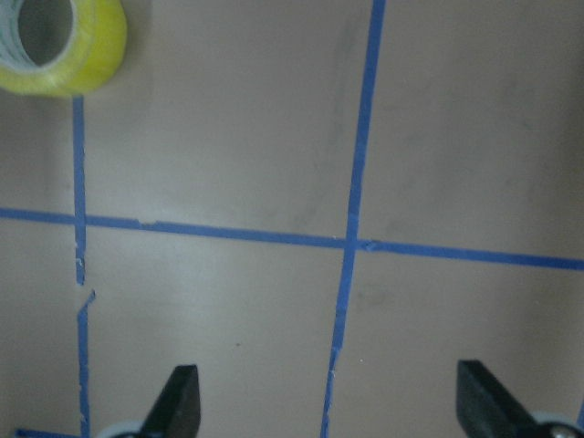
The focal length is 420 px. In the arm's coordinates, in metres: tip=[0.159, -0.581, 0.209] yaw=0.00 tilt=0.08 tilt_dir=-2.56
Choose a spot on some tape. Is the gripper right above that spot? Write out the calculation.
Tape: at (92, 55)
Spot straight below the gripper: (324, 245)
Gap right in the image ≈ -0.173 m
Gap up in the image ≈ 0.158 m
Image right, in the arm's axes = (cos(yaw), sin(yaw)) = (cos(0.00), sin(0.00)) = (1.000, 0.000)
Image up, in the arm's axes = (-sin(yaw), cos(yaw)) = (0.000, 1.000)
Move = gap right * image right + gap up * image up = -0.173 * (1.000, 0.000) + 0.158 * (0.000, 1.000) = (-0.173, 0.158) m
Goal = tip + move = (0.159, -0.581) + (-0.173, 0.158) = (-0.014, -0.423) m
Distance to move = sqrt((-0.173)^2 + 0.158^2) = 0.234 m
Lined up (within 0.02 m)? 0.234 >= 0.02, so no
